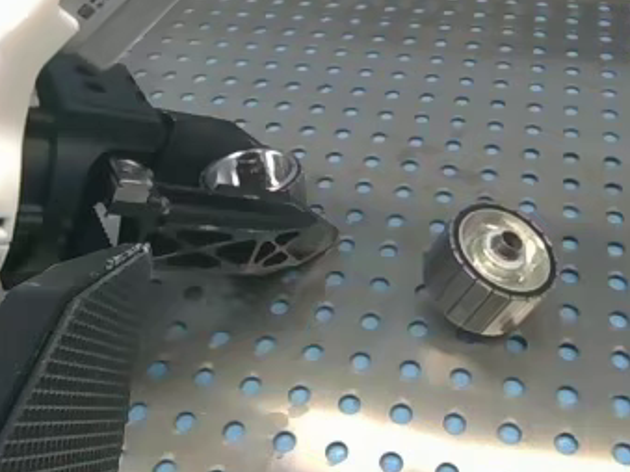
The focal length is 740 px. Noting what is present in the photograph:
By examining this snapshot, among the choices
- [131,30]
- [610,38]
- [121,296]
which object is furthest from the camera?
[610,38]

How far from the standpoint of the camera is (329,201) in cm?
28.7

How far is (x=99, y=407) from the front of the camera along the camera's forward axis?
8.4cm

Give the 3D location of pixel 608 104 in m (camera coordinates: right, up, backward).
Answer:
(0.129, 0.058, -0.320)

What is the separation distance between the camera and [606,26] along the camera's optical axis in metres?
0.365

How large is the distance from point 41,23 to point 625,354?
19.5 centimetres

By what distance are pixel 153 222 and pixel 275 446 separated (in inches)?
2.93

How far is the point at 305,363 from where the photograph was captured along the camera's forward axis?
23.7cm

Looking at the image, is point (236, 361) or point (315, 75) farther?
point (315, 75)

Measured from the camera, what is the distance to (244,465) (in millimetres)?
215

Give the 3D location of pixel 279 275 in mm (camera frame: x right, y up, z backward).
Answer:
(-13, -14, -262)

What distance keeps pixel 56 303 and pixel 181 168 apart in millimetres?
163

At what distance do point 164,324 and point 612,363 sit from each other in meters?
0.145

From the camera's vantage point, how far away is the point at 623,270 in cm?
25.7

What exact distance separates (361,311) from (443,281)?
33 mm

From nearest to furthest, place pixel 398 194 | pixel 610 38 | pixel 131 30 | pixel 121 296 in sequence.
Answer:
pixel 121 296, pixel 131 30, pixel 398 194, pixel 610 38

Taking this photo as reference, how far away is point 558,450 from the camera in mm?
213

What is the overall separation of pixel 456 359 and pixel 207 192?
0.094 metres

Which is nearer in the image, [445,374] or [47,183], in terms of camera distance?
[47,183]

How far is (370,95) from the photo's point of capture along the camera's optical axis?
0.334m

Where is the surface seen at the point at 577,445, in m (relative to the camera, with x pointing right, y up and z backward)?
(0.075, -0.060, -0.215)

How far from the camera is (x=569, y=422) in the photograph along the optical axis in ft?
0.719

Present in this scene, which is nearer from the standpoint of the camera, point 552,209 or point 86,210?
point 86,210
